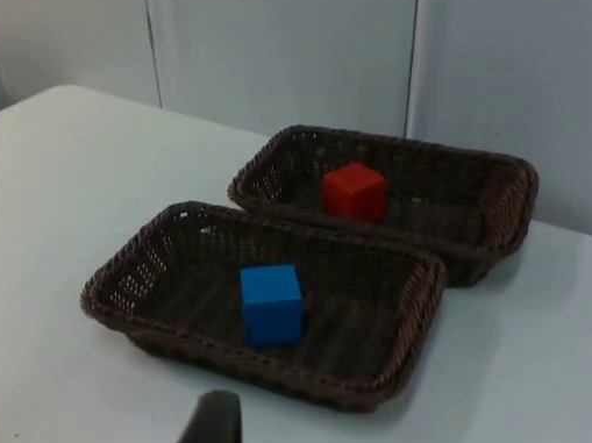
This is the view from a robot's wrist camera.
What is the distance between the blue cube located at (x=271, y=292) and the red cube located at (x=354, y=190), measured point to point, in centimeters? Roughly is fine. It's about 18 cm.
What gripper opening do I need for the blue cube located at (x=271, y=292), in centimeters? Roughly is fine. Looks like 5 cm.
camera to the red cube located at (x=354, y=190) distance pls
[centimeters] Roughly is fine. That's 72 cm.
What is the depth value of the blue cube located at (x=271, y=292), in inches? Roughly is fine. About 24 in from the camera.
